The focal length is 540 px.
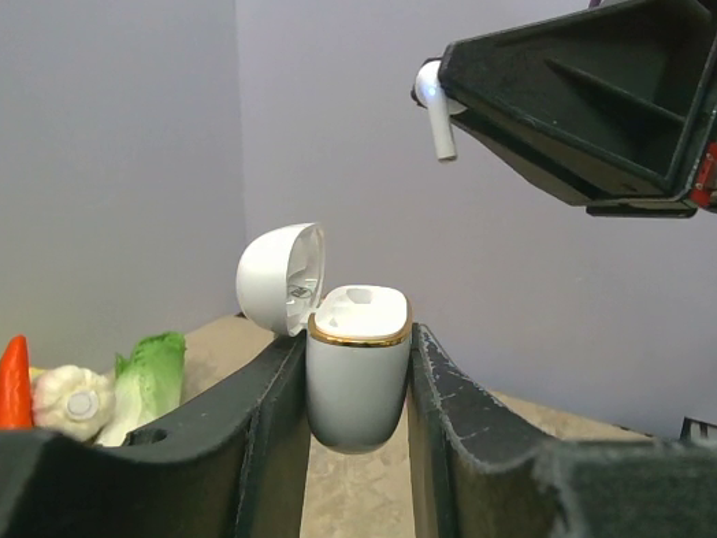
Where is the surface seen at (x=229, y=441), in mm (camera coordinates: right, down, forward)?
(-17, 23, 73)

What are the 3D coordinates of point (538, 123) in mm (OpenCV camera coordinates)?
(55, -44, 158)

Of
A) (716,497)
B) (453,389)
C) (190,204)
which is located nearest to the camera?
(716,497)

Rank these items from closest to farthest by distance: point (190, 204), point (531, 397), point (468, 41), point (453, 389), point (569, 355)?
1. point (453, 389)
2. point (468, 41)
3. point (569, 355)
4. point (531, 397)
5. point (190, 204)

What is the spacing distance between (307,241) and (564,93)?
94 mm

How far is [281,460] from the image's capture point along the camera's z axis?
0.093 m

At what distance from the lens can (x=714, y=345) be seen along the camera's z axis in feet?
2.044

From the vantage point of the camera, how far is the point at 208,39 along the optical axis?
2.670 ft

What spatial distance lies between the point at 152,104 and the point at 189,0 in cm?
16.5

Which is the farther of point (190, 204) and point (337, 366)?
point (190, 204)

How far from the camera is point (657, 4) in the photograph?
0.161 m

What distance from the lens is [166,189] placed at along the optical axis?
80.2 centimetres

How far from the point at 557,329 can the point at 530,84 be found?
0.620 m

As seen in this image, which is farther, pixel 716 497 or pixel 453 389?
pixel 453 389

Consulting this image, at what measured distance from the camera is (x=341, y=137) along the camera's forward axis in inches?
32.10

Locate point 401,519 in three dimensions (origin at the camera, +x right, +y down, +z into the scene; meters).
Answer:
(0.042, 0.243, 0.520)

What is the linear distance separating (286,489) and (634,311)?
0.670 m

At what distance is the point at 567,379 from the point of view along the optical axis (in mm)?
732

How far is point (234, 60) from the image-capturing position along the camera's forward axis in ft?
2.845

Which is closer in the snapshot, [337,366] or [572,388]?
[337,366]

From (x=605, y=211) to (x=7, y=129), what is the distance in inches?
25.24

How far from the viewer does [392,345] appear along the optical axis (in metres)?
0.109

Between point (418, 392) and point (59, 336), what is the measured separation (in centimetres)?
72.1
